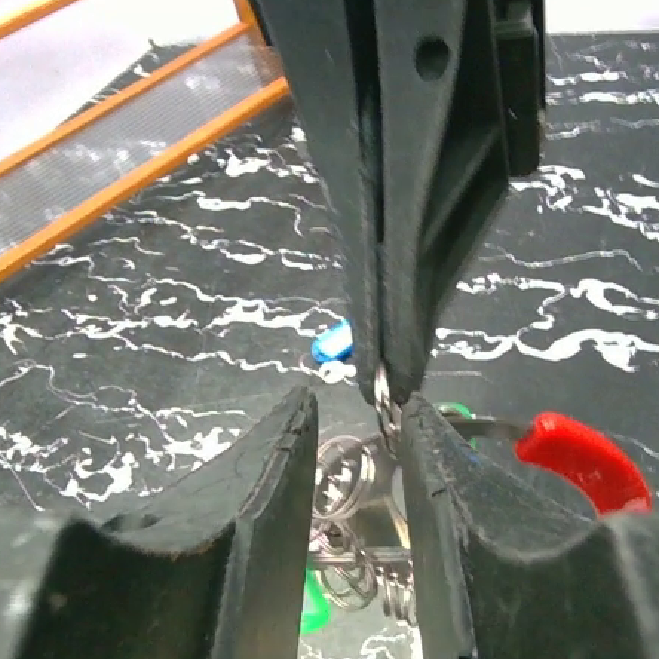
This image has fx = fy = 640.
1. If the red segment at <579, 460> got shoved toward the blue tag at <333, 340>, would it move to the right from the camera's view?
no
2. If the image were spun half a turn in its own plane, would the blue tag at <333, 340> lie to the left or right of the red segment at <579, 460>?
right
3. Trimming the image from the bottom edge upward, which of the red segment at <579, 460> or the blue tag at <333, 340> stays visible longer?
the blue tag
